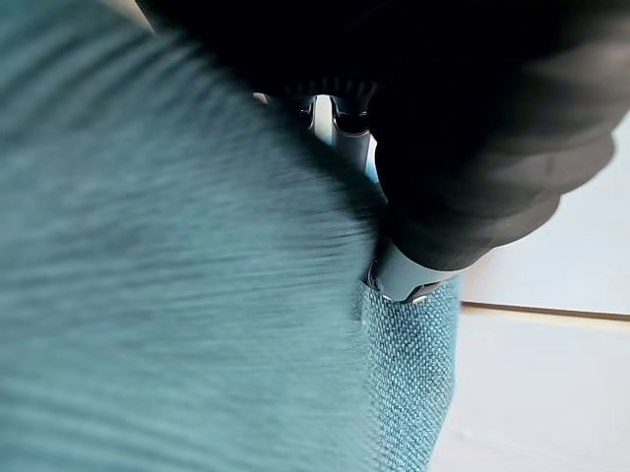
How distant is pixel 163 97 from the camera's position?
74 millimetres

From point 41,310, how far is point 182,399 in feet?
0.105

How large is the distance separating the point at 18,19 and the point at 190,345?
7.0 centimetres

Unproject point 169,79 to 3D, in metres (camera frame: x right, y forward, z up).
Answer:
(-0.037, 0.075, 0.043)

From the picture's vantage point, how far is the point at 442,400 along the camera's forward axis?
155 millimetres

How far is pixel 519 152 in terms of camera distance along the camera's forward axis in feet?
0.172

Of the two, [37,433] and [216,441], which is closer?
[37,433]

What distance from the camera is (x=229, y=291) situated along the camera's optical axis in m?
0.083

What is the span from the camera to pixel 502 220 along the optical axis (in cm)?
6.6

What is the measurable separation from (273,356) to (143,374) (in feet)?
0.120

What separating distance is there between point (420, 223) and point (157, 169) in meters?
0.065

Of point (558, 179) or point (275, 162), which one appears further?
point (275, 162)

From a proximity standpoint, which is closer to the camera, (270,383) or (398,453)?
(270,383)

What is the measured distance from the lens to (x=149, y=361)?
64 millimetres

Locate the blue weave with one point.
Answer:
(177,295)

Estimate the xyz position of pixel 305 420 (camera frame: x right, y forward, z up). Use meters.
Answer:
(-0.005, 0.100, -0.054)

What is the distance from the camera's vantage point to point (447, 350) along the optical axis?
6.01 inches

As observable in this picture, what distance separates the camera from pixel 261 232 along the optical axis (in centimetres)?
9.2
